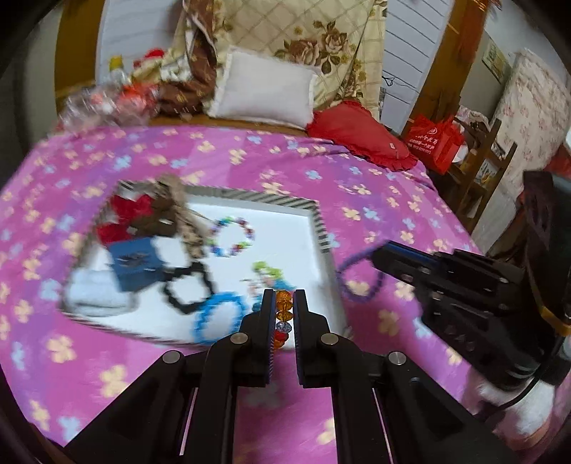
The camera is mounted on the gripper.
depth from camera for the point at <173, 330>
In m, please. 0.199 metres
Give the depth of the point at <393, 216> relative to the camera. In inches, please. 17.9 inches
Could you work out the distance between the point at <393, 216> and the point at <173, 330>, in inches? 18.5 inches
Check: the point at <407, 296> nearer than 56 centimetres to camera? yep
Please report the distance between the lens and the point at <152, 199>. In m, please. 0.273 metres
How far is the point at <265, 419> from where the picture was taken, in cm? 16.2 centimetres
